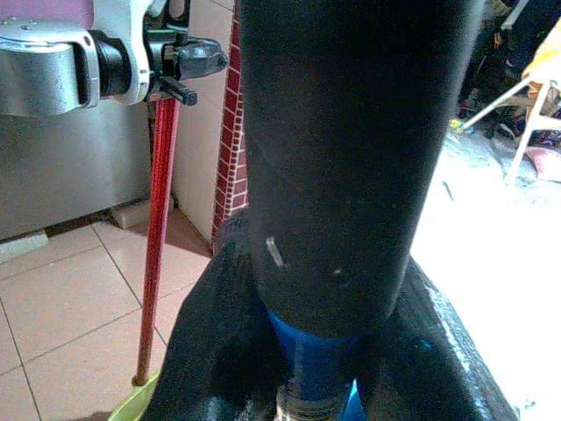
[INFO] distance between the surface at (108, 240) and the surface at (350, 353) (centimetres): 125.0
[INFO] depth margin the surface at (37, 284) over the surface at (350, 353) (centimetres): 93.6
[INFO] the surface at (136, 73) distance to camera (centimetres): 28.6
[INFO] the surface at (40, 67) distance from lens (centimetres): 23.7
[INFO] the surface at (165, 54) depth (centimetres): 30.4
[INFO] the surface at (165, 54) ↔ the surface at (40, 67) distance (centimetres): 9.8
